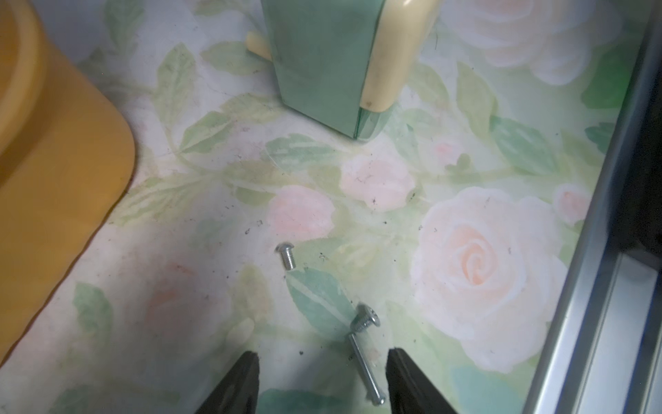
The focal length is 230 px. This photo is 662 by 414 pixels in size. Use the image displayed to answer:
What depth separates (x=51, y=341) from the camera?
122 millimetres

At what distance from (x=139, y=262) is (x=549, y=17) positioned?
31.9cm

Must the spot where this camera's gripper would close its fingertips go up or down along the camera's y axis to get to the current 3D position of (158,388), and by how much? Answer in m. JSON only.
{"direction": "down", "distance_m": 0.030}

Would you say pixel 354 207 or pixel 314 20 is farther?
pixel 354 207

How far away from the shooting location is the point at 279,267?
0.429 feet

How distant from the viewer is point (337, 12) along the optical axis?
0.08m

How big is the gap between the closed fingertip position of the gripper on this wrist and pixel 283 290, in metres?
0.04

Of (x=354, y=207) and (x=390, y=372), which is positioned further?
(x=354, y=207)

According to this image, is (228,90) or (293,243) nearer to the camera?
(293,243)

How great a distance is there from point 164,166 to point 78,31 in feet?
0.40

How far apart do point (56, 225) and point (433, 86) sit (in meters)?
0.22

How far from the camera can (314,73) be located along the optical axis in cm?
11.1

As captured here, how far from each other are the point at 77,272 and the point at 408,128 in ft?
0.69

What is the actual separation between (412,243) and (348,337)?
0.201 ft

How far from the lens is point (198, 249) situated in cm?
13.2

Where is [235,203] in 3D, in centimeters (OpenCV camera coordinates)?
(-5.3, -0.9, 13.8)

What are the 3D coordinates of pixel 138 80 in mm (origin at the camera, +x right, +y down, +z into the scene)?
(-124, -87, 155)

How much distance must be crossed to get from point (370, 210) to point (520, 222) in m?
0.09

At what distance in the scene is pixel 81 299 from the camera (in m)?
0.13

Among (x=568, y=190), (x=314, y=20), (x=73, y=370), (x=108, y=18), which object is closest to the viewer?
(x=314, y=20)

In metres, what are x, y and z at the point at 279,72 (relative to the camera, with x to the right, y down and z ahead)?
(-0.024, -0.073, 0.123)

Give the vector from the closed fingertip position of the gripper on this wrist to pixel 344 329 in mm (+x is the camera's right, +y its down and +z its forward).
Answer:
(11, 5, 29)

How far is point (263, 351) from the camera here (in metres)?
0.12

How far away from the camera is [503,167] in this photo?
0.481 feet

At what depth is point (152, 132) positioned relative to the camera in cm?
14.7

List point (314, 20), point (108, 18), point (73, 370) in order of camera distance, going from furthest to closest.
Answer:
1. point (108, 18)
2. point (73, 370)
3. point (314, 20)

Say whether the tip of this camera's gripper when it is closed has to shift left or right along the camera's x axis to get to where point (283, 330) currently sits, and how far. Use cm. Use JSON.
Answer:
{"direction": "left", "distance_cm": 2.2}
